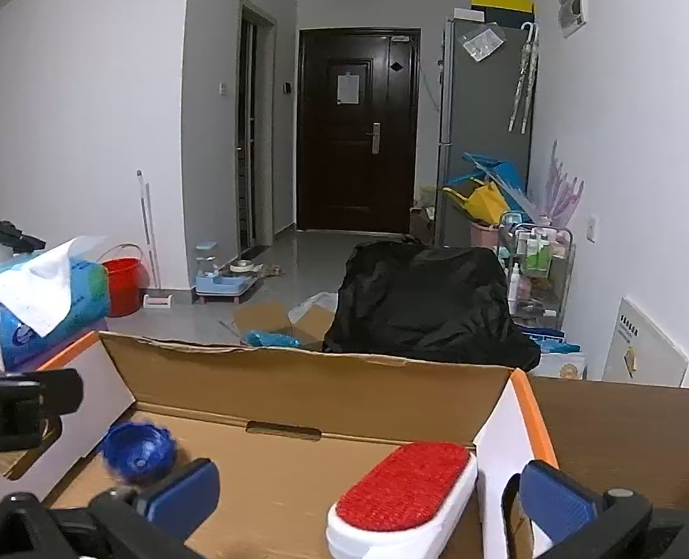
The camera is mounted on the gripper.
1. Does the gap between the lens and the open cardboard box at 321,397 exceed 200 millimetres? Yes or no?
Yes
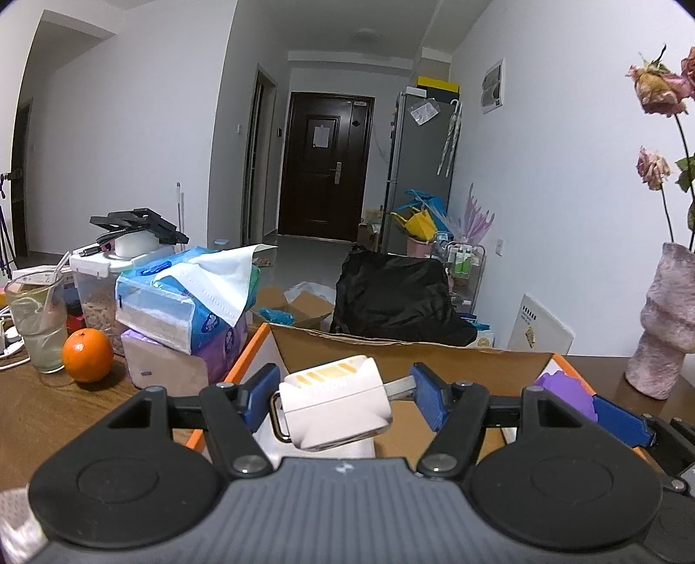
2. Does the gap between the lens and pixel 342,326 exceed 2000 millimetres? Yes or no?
No
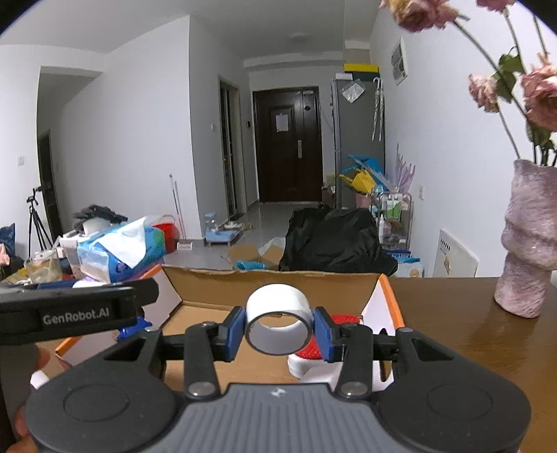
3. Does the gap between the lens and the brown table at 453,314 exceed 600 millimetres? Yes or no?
No
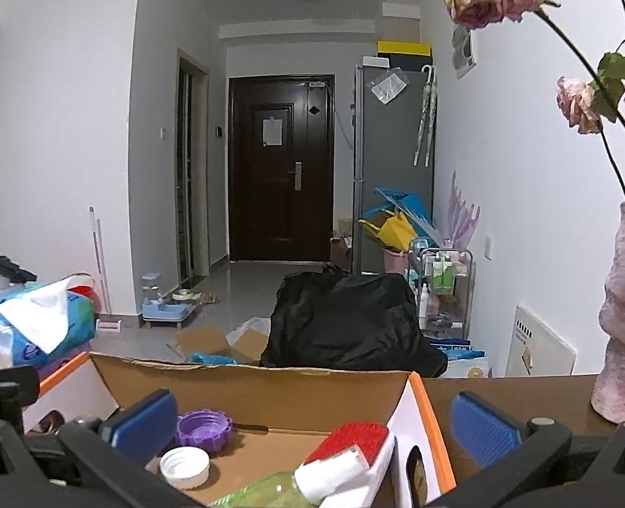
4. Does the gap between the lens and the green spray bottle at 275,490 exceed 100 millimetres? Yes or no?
Yes
